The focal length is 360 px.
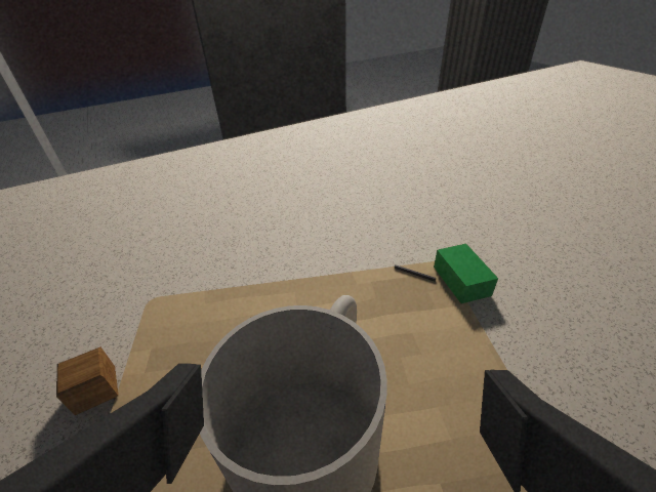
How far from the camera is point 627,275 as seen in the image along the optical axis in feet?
1.103

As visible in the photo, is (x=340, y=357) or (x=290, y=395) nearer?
(x=340, y=357)

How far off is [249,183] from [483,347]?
35.1 cm

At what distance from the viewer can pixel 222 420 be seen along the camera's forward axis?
0.203 metres

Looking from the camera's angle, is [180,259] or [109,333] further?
[180,259]

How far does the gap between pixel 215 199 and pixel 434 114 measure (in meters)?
0.436

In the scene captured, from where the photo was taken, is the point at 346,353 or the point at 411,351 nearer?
the point at 346,353

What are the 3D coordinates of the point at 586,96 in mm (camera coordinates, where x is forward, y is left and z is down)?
(713, -507, -292)

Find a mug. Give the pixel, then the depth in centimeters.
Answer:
[296,402], 24.8 centimeters

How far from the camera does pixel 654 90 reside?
0.726 m

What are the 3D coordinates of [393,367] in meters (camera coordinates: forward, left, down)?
(0.271, -0.048, 0.090)

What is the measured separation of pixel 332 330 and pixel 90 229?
1.175ft

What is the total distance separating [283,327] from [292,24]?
193.0 centimetres

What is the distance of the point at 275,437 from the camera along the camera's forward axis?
23.1cm

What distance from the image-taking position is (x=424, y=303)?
1.041 feet

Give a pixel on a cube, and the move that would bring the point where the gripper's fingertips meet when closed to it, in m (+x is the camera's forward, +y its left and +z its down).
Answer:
[86, 380], offset (0.117, 0.164, 0.037)

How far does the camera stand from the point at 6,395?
266mm

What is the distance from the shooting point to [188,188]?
492mm

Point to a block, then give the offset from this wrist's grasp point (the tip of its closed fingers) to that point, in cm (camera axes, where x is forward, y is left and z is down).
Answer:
[464, 273], offset (19.0, -11.3, -2.8)

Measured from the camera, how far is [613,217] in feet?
1.329
